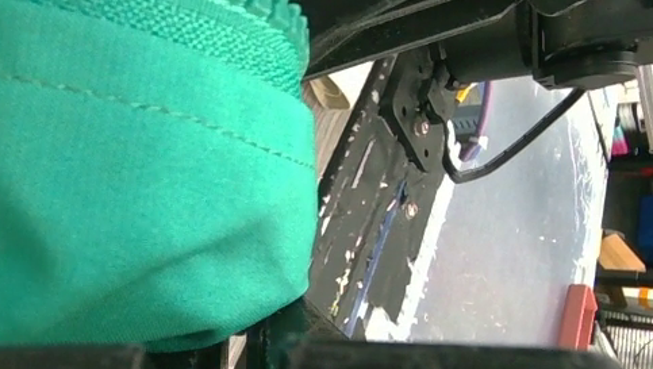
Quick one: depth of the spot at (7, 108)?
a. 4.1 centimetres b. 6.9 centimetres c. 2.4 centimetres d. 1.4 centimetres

b. 6.9 centimetres

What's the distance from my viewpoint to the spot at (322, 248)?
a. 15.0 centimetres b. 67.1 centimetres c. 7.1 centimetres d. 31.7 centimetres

d. 31.7 centimetres

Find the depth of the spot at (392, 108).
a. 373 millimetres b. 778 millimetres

a. 373 millimetres

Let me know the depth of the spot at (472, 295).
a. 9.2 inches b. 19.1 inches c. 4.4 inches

b. 19.1 inches

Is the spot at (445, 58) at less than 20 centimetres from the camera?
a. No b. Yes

a. No

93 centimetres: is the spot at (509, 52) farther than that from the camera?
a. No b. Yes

a. No

